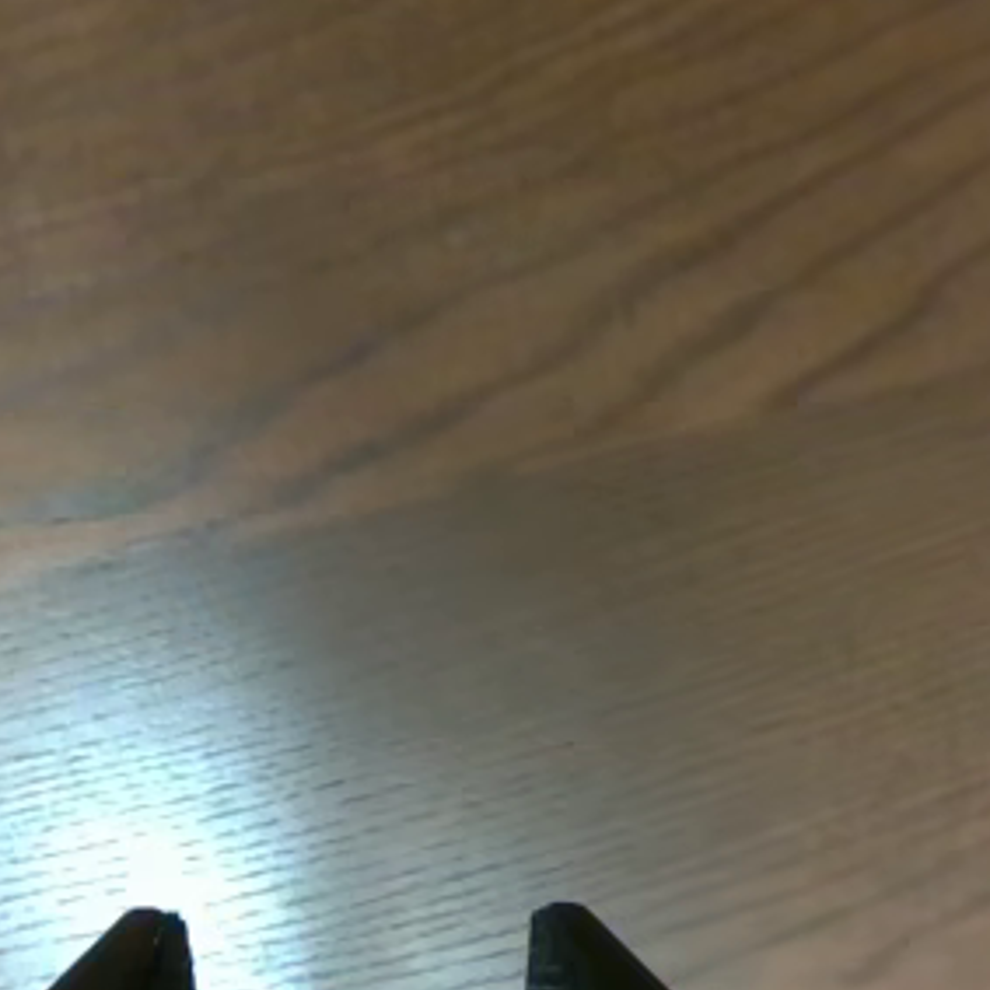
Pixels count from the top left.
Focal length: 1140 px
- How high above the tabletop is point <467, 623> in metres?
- It's 0.000 m up.
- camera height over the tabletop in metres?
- The camera is at 0.285 m.
